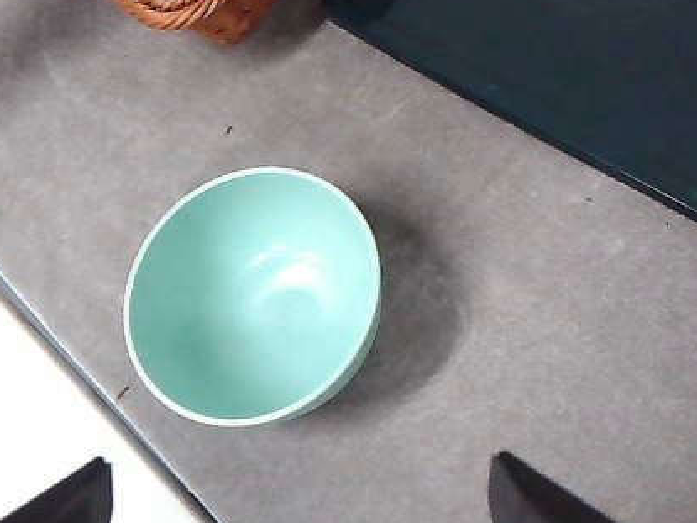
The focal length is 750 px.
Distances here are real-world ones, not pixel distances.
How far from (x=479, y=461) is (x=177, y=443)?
15.0cm

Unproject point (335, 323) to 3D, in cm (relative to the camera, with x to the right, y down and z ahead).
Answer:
(-0.7, 3.0, 36.8)

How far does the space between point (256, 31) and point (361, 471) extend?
267 millimetres

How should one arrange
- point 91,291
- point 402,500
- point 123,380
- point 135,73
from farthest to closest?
point 135,73 > point 91,291 > point 123,380 > point 402,500

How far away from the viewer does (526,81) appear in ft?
1.276

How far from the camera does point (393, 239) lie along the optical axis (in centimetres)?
38.2

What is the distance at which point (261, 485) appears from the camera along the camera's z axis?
1.158 ft

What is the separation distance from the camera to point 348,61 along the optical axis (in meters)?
0.430

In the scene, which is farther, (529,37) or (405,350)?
(529,37)

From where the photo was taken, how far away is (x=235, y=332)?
380 millimetres

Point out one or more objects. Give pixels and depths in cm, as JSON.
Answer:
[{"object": "teal bowl", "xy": [254, 296], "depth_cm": 38.5}]

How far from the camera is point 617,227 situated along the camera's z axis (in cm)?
35.2

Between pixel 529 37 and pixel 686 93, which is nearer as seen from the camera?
pixel 686 93

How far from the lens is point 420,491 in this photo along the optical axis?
0.332m

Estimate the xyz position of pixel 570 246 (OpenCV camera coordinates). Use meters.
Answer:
(0.101, -0.007, 0.354)

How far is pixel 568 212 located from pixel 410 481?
0.470 ft

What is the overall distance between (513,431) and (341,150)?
17.2cm

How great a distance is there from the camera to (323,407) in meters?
0.359
